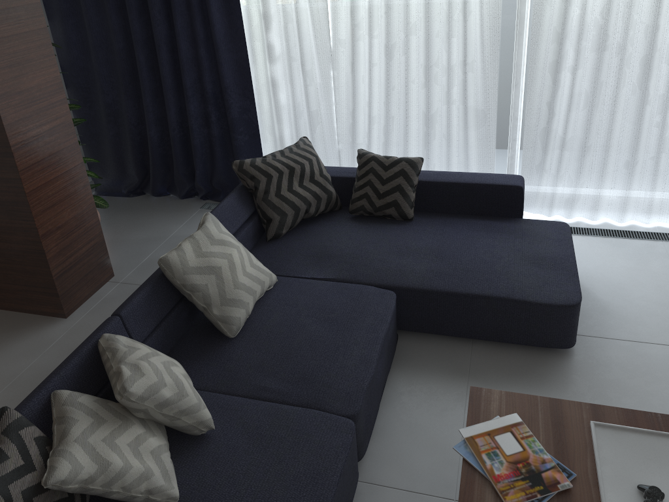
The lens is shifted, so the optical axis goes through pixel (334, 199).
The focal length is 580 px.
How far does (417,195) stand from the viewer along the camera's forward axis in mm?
3513

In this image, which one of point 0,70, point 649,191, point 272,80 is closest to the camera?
point 0,70

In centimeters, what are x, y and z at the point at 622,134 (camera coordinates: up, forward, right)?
(41, 364, 182)

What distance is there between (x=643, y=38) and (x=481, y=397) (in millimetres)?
2442

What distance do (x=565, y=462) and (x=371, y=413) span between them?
765 mm

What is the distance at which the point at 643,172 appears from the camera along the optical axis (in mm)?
3698

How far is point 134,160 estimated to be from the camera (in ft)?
15.4

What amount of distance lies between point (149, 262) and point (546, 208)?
2.70m

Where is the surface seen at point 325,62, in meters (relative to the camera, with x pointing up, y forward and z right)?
(0.95, 4.00, -0.07)

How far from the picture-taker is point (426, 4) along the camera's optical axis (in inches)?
142

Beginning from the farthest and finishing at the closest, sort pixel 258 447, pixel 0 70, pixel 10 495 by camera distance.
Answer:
pixel 0 70 > pixel 258 447 > pixel 10 495

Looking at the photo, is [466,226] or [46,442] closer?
[46,442]

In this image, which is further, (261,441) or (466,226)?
(466,226)

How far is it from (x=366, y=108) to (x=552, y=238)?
160cm

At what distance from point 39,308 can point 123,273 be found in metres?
0.53

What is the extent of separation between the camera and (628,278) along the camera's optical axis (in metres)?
3.27

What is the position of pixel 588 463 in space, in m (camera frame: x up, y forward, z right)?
(-0.82, 1.80, 0.79)

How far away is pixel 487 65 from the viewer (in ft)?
12.1

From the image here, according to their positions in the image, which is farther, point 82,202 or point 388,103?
point 388,103

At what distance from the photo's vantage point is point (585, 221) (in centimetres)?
390

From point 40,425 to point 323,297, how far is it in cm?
129

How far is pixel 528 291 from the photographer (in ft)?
8.90

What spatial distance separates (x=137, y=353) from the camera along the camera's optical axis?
6.63 feet
